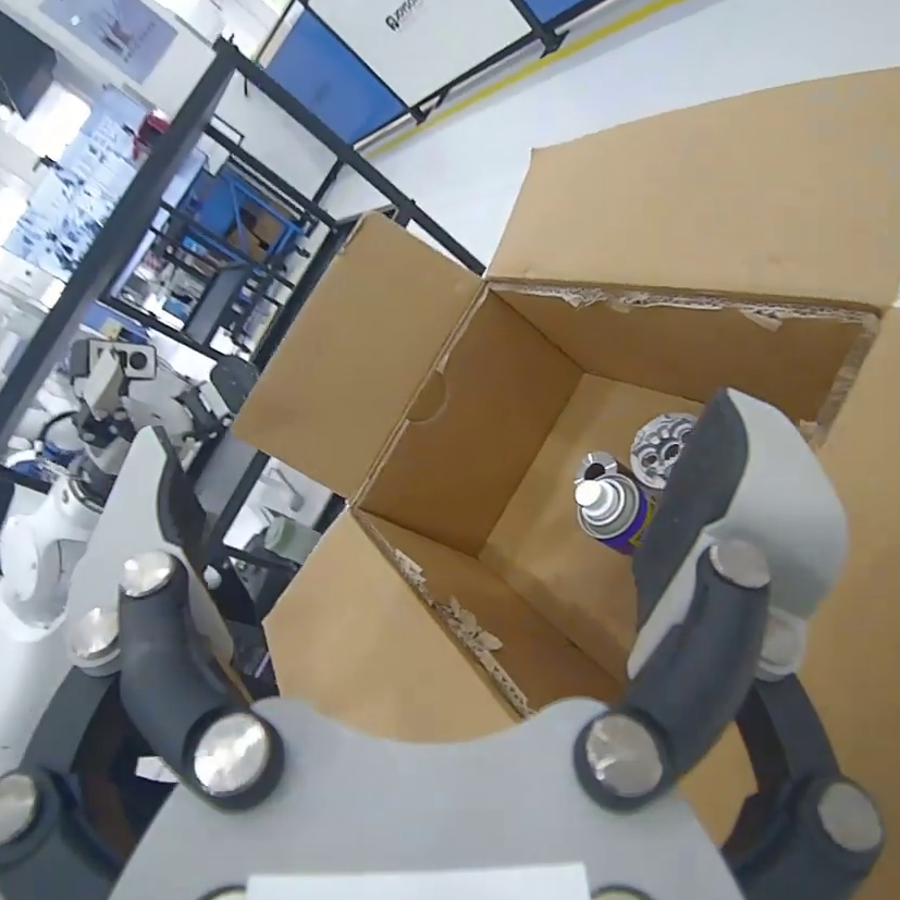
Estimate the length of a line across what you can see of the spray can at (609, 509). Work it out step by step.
Real size ≈ 4.3 cm
Edges: (593, 538), (627, 477)
Size in pixels = √((627 − 593)² + (538 − 477)²) = 70 px
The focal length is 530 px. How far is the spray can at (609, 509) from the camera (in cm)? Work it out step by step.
Depth = focal length × real size ÷ size in pixels = 530 × 4.3 ÷ 70 = 32.6 cm
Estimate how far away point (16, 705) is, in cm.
42.1
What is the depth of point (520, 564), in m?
0.484
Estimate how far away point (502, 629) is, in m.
0.356
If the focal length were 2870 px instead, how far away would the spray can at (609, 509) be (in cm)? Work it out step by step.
Depth = focal length × real size ÷ size in pixels = 2870 × 4.3 ÷ 70 = 176.3 cm
